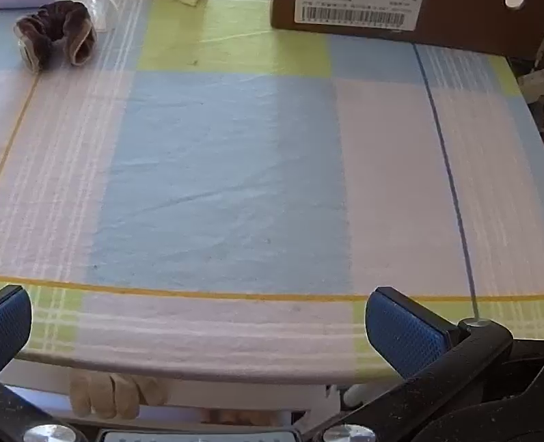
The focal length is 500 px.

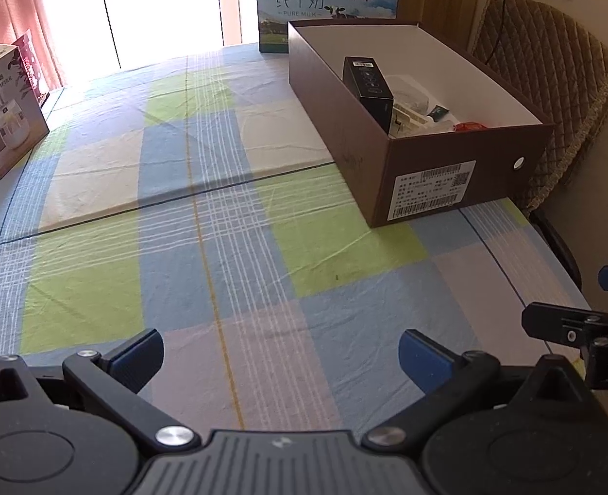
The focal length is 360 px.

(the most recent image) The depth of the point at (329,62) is 0.558 m.
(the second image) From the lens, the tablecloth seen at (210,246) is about 0.367 m away.
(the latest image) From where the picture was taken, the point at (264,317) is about 0.316 m away.
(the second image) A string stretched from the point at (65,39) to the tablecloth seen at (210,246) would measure 1.497 m.
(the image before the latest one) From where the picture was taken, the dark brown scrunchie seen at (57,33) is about 0.333 m away.
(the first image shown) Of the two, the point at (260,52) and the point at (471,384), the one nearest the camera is the point at (471,384).
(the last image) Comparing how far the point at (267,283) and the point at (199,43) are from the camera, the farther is the point at (199,43).
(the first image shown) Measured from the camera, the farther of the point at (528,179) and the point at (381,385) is the point at (528,179).
